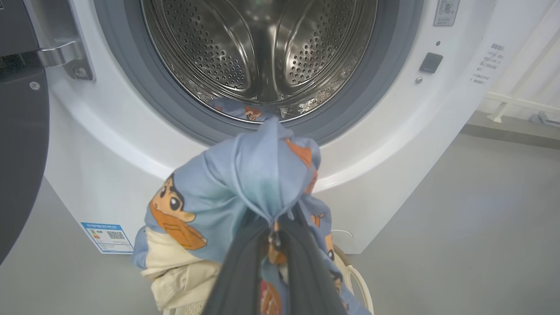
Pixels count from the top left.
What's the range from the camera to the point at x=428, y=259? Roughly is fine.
Roughly 55 centimeters from the viewpoint.
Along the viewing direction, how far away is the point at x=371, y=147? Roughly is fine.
Close to 32 centimeters.
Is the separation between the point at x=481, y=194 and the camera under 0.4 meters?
No.
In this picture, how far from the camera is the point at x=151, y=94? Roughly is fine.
24 centimeters.
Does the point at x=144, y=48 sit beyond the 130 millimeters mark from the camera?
Yes.
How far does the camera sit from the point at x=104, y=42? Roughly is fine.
20 centimeters, roughly.
